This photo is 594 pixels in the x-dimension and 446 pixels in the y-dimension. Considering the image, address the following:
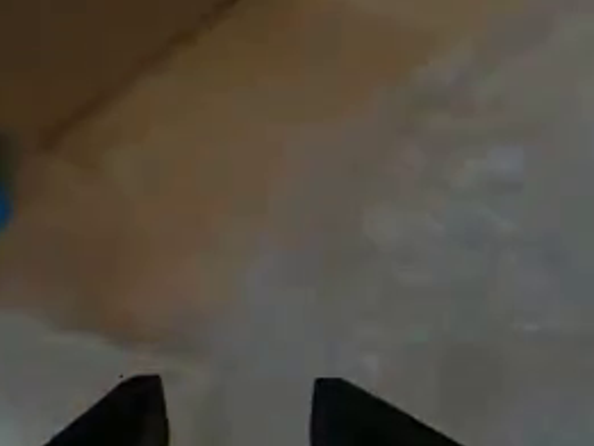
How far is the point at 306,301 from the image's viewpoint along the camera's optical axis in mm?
224

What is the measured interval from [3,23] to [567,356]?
172 millimetres

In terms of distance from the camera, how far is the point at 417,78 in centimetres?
23.0

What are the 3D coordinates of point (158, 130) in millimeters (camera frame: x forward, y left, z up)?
(240, 46, 30)

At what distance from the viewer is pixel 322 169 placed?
0.230 metres

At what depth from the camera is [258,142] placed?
23.5cm

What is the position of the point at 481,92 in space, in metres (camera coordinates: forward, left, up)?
(0.227, -0.051, 0.037)

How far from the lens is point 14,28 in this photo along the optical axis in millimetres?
184

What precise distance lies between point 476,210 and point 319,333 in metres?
0.056

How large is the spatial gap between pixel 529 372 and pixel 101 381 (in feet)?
0.415

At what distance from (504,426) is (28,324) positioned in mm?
149

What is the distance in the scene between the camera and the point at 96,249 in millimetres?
237

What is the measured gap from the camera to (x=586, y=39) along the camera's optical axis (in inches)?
8.86

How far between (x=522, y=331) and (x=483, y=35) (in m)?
0.085

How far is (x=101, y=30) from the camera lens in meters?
0.207

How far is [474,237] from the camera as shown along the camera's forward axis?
22.0 centimetres

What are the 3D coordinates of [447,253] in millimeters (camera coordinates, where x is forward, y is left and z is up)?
(221, -41, -9)

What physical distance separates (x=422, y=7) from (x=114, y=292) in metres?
0.127
